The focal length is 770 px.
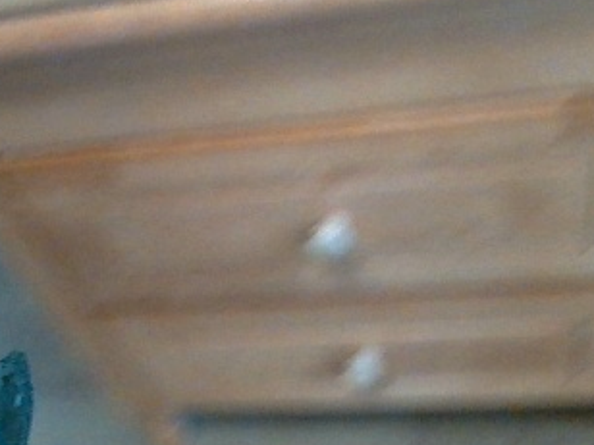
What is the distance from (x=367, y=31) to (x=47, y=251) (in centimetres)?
26.3

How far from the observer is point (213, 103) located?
15.48 inches

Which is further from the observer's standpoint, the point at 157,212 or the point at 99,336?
the point at 99,336

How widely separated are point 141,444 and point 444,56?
54.0cm

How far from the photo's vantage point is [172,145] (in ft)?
1.359

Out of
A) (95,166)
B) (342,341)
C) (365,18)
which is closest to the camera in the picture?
(365,18)

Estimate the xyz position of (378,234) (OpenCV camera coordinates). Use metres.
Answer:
(0.048, 0.007, 0.458)

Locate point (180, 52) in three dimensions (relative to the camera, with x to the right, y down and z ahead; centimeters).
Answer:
(-5.7, -8.3, 36.9)

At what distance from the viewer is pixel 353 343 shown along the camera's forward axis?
1.818 ft

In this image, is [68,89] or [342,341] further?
[342,341]

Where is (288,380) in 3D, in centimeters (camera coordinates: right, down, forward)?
(-0.8, 12.3, 60.3)

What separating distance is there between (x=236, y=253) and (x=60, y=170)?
4.69 inches

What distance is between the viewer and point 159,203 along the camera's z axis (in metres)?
0.452

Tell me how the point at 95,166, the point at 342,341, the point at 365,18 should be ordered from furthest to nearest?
the point at 342,341 → the point at 95,166 → the point at 365,18

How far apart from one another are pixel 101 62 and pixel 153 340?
0.256 m

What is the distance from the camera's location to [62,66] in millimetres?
379

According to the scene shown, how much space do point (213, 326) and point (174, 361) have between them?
66mm

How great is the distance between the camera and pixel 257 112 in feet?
1.299

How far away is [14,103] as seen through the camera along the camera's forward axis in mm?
399

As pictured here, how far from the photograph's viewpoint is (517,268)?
1.559ft

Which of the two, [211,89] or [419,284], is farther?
[419,284]

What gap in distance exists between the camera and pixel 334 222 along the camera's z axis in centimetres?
44.8

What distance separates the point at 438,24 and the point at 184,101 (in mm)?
133
